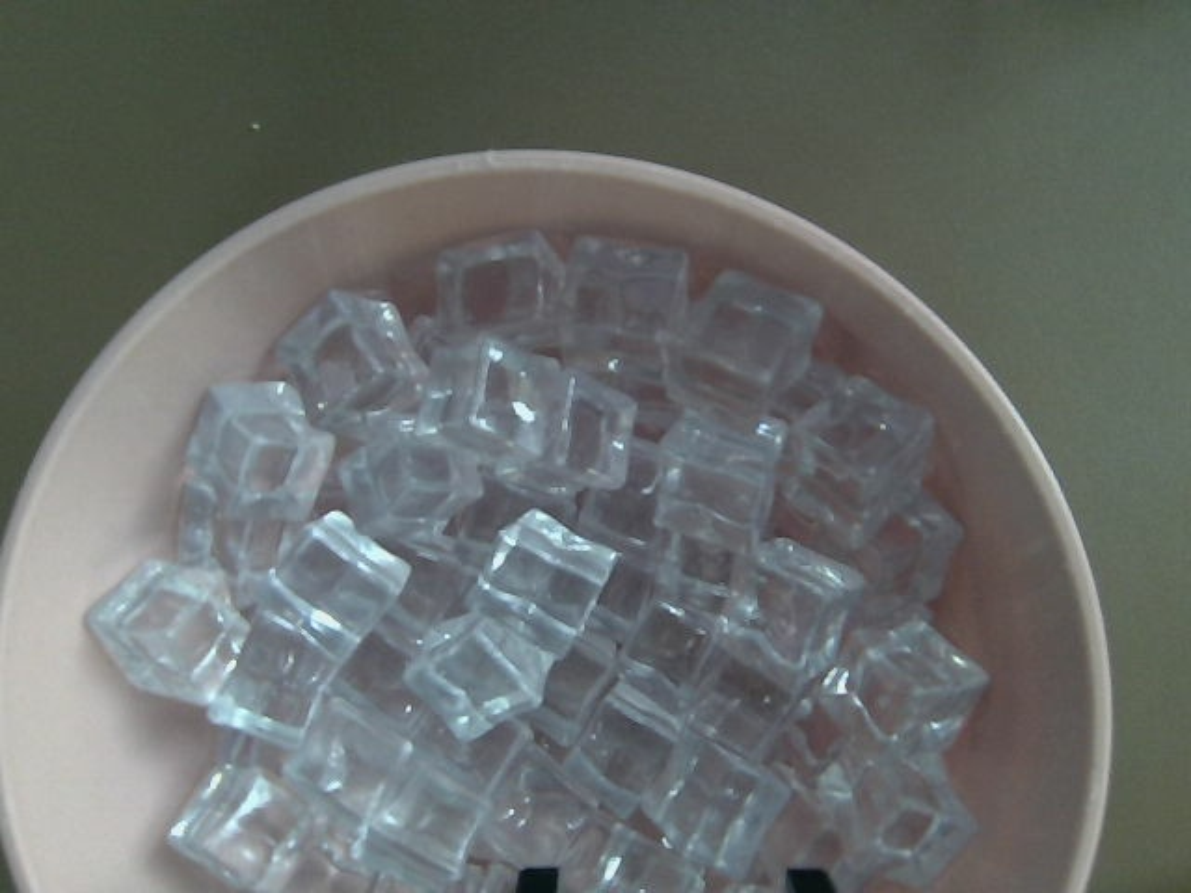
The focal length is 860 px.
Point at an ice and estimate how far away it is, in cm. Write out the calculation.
Pixel: (168, 624)
Edge pixels: (131, 576), (223, 683)
Span in pixels = √((223 - 131)² + (683 - 576)²) = 141 px
True span ≈ 3.0 cm
Depth = focal length × true span / span in pixels = 860 × 3.0 / 141 = 18.3 cm
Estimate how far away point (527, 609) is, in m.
0.188
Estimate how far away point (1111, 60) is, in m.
0.232
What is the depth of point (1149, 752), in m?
0.243
